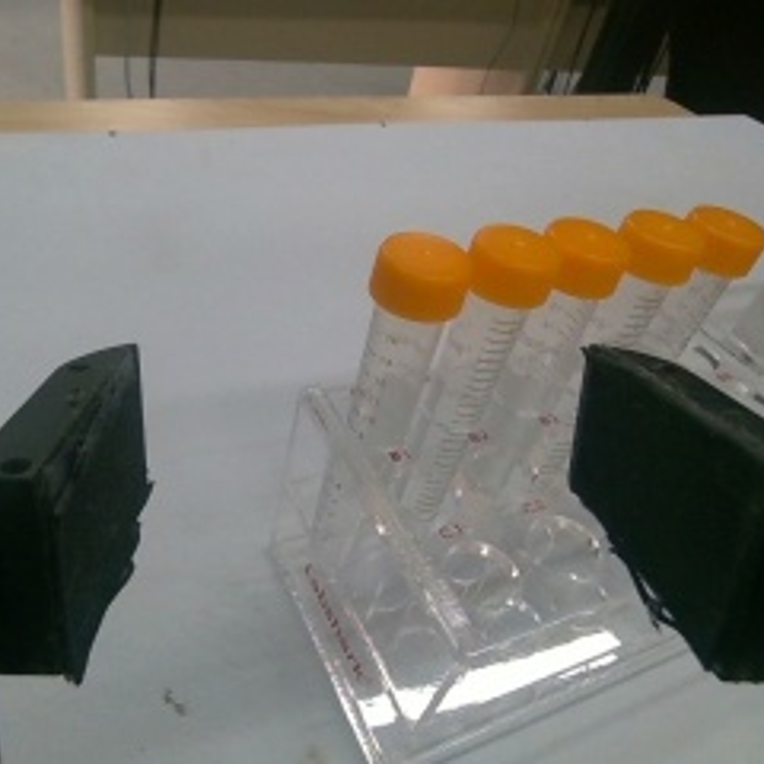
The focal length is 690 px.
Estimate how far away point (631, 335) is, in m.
0.187
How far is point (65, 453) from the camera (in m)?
0.073
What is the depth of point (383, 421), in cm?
17.0
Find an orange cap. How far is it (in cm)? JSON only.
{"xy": [421, 272], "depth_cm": 14.3}
